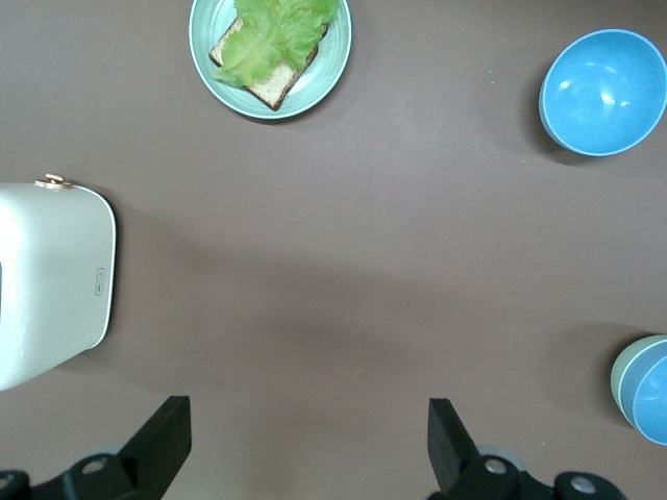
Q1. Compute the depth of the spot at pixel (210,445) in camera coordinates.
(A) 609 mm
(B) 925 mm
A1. (A) 609 mm

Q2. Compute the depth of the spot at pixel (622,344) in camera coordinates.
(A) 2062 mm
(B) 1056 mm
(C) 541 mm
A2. (C) 541 mm

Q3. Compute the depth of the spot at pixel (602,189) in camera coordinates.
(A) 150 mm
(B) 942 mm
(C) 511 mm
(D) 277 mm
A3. (C) 511 mm

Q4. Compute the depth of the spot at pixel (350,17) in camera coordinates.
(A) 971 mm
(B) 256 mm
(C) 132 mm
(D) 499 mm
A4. (D) 499 mm

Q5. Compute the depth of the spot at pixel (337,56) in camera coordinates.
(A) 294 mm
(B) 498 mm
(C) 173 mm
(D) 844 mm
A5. (B) 498 mm

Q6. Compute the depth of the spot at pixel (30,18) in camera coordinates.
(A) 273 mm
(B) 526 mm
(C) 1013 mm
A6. (B) 526 mm

